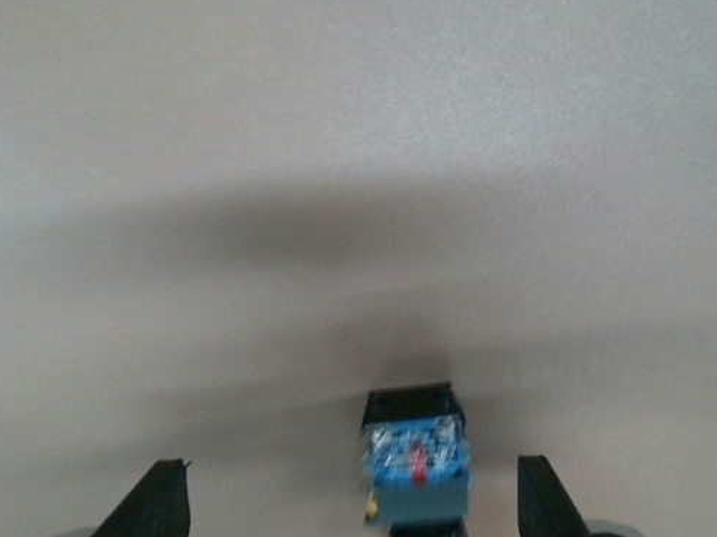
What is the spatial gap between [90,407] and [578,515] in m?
0.189

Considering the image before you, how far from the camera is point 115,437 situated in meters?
0.230

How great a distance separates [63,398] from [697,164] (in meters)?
0.254

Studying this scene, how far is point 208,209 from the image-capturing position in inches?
8.17

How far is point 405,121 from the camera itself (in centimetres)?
19.5

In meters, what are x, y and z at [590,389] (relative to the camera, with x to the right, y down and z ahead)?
(0.088, 0.046, 0.209)

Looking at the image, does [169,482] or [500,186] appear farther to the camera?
[500,186]

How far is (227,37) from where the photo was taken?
194mm

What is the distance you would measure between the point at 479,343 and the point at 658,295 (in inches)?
2.66

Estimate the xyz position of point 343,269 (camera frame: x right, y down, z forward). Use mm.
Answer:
(-5, 0, 208)

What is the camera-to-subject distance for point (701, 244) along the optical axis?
0.194 metres

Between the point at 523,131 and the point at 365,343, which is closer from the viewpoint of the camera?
the point at 523,131

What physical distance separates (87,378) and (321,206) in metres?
0.115

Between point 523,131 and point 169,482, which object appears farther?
point 523,131

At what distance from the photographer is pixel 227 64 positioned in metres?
0.196

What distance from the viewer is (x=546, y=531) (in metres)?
0.117

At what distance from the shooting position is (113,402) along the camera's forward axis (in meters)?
0.227
